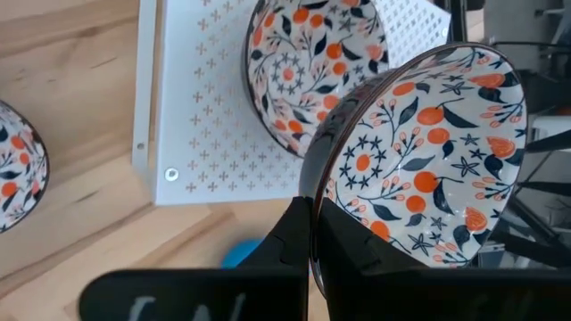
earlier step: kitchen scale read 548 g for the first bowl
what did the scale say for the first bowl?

548 g

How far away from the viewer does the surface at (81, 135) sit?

27.5 cm

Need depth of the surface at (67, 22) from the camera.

25.4 cm

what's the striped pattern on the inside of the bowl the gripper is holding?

it's not striped, it's a floral pattern

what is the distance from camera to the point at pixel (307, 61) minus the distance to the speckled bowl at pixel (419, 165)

6.3 cm

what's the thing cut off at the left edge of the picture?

it's part of a patterned bowl sitting on the wooden surface.

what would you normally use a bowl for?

it's for holding and serving food like soup or cereal.

